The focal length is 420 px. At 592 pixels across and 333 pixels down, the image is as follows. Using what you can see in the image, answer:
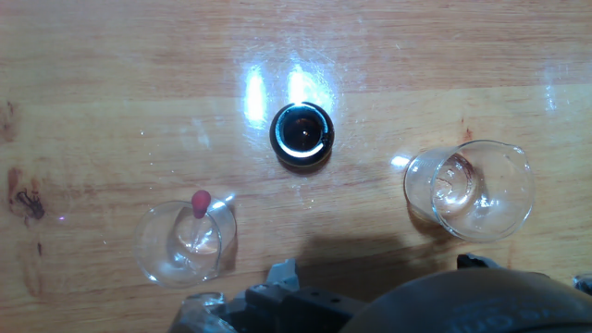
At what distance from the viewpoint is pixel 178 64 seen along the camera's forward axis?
0.423m

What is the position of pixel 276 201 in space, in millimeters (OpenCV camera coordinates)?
(-27, 33, 428)

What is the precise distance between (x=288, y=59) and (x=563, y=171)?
0.301 meters

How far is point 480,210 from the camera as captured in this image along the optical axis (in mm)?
424

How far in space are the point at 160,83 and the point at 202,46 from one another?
5.6 centimetres

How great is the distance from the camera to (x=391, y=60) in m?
0.423

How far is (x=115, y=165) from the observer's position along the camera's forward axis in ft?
1.401

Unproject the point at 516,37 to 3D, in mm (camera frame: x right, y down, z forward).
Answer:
(215, -132, 421)

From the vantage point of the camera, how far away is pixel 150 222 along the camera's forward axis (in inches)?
16.86

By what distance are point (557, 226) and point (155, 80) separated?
43.3cm

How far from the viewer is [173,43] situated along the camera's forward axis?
0.423m

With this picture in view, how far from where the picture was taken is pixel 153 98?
0.425 meters

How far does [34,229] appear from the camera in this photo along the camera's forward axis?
0.429m

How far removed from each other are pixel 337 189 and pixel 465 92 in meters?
0.162

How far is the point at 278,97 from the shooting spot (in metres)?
0.424

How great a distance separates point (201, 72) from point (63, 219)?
20.5 centimetres

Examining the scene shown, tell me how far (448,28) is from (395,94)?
8.4cm

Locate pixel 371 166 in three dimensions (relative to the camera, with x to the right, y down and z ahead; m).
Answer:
(0.071, -0.002, 0.426)
